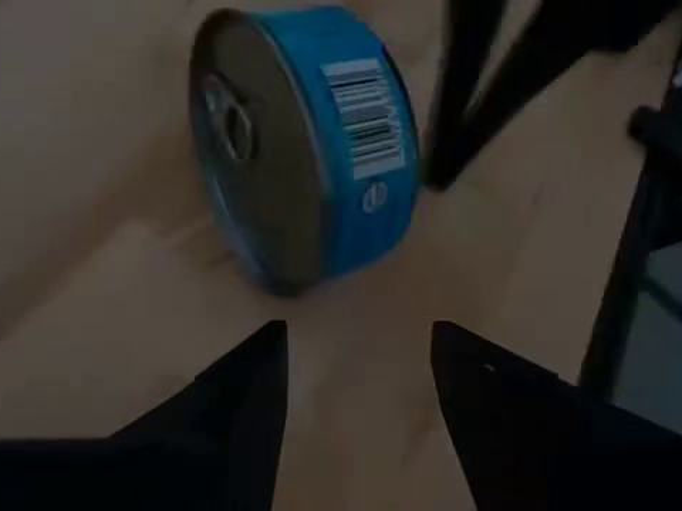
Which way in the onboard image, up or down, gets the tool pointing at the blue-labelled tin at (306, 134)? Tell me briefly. I'd say up.
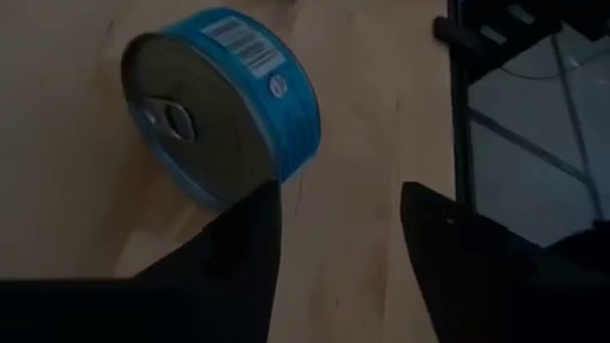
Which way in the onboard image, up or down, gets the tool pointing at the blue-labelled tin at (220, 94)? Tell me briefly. I'd say up.
